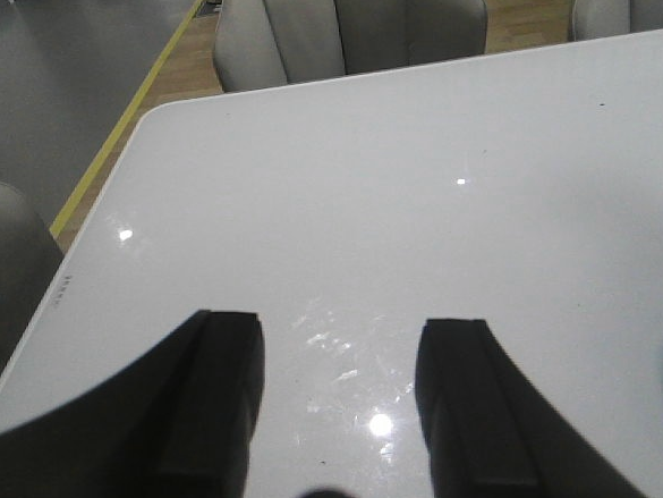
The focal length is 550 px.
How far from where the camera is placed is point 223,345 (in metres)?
0.10

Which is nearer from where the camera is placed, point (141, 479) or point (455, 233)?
point (141, 479)

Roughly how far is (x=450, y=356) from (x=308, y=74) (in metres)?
1.03

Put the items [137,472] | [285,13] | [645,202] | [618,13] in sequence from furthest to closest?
1. [285,13]
2. [618,13]
3. [645,202]
4. [137,472]

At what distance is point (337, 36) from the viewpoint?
106.0 cm

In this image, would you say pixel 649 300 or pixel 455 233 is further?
pixel 455 233

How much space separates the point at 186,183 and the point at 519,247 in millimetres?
404

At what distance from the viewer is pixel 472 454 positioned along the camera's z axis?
0.246ft

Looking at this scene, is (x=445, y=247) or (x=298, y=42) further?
(x=298, y=42)

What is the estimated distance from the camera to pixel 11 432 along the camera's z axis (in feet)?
0.23

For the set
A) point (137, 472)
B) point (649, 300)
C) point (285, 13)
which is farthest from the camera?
point (285, 13)

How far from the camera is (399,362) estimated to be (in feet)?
1.45

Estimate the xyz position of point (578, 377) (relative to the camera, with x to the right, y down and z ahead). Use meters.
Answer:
(0.179, 0.093, 0.406)

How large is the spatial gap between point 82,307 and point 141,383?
1.711ft

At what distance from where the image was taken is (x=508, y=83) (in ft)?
2.38

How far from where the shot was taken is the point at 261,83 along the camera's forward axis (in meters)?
1.01

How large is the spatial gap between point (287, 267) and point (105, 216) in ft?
0.85

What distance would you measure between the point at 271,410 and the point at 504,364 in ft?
1.18

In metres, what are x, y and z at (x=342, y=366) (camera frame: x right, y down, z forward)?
(0.009, 0.094, 0.449)

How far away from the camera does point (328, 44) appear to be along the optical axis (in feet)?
3.47

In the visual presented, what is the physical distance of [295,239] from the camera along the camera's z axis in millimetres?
575

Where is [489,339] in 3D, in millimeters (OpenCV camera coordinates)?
(29, 17, 103)

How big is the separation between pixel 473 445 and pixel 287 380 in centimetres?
38.4
